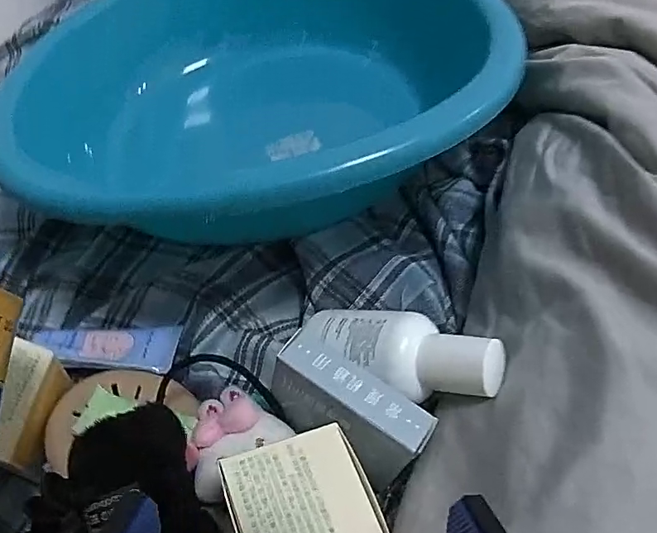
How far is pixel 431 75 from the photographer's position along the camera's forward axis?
0.358 m

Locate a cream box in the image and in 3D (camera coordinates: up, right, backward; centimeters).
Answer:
(305, 520), at (-7.4, -0.6, -13.6)

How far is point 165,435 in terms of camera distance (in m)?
0.175

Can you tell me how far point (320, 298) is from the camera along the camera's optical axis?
0.259 m

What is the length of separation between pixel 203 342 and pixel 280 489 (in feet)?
0.419

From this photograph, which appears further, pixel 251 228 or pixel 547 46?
pixel 547 46

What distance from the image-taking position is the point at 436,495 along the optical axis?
0.163m

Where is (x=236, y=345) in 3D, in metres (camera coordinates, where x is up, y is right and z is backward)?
(-0.040, -0.048, -0.258)

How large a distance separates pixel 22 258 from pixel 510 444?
32.1 centimetres

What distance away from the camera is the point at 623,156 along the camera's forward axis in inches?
7.64

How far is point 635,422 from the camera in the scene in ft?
0.458

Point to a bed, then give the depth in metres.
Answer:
(605, 368), 0.154 metres

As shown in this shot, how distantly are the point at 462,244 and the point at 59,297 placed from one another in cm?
24.4

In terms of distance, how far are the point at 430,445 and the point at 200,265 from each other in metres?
0.164

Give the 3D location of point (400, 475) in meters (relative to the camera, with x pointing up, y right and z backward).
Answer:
(-0.081, 0.029, -0.186)

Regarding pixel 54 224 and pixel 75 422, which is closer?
pixel 75 422

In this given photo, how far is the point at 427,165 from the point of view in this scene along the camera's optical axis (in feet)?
1.058

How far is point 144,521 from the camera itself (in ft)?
0.304

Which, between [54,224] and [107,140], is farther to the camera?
[107,140]
